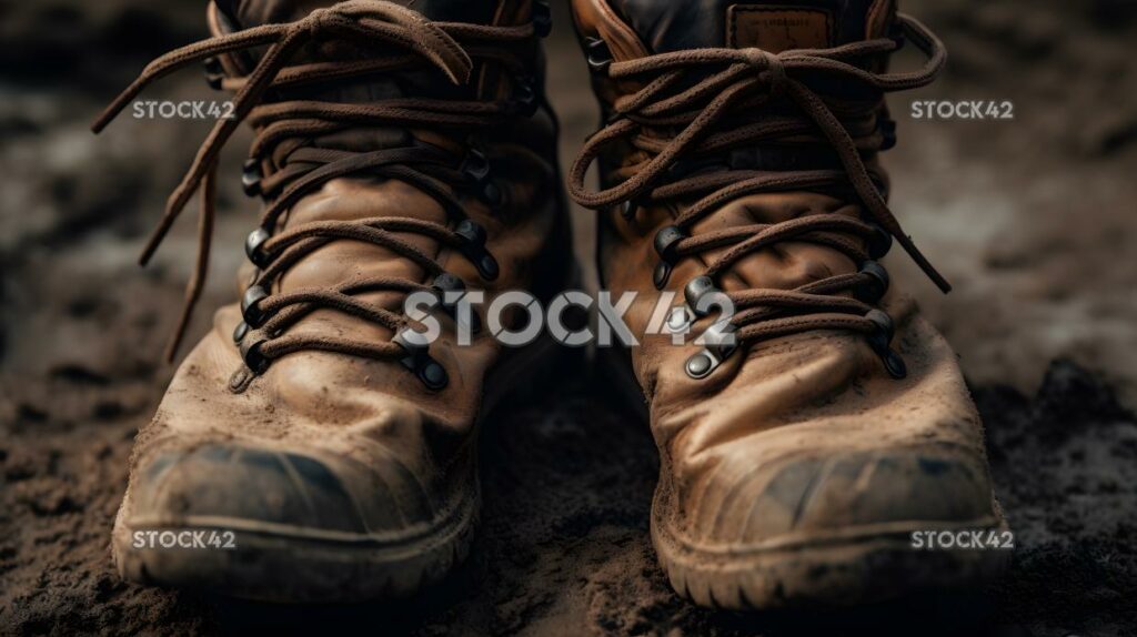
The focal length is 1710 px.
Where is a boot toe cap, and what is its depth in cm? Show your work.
Position in the image: (853, 494)
Edge pixels: (716, 507), (989, 483)
Span in the image = sqrt((989 - 716)^2 + (507 - 483)^2) = 274 px
Real span ≈ 8.5 cm
Distance from the camera = focal length * real span / span in the image = 1710 * 8.5 / 274 = 53.0 cm
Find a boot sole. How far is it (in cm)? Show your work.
Position in the image: (320, 549)
Edge pixels: (126, 577), (555, 365)
Span in the image = sqrt((555 - 126)^2 + (577 - 365)^2) = 479 px
Real span ≈ 15.0 cm
Distance from the camera = focal length * real span / span in the image = 1710 * 15.0 / 479 = 53.5 cm
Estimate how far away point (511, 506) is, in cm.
65.9
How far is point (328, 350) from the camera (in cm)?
58.5
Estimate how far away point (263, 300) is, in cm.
61.4
